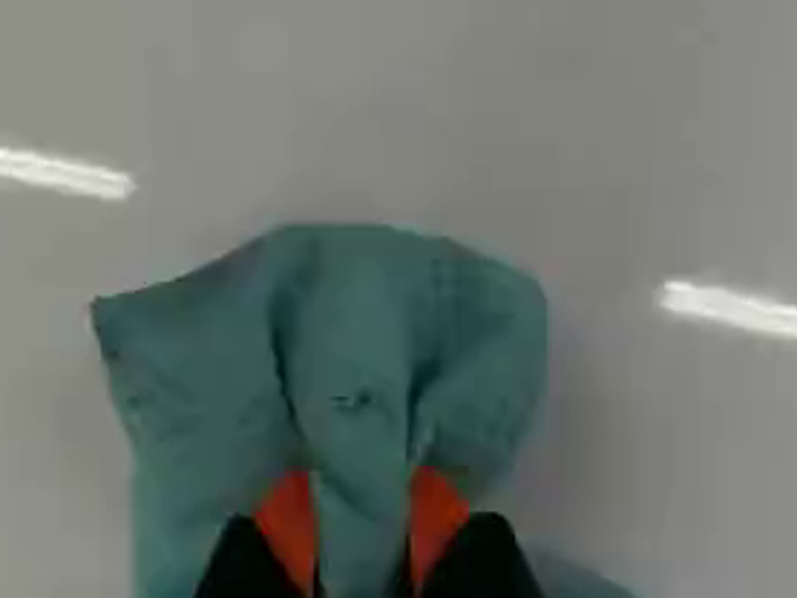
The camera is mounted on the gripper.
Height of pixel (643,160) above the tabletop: 0.0 cm
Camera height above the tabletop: 25.5 cm
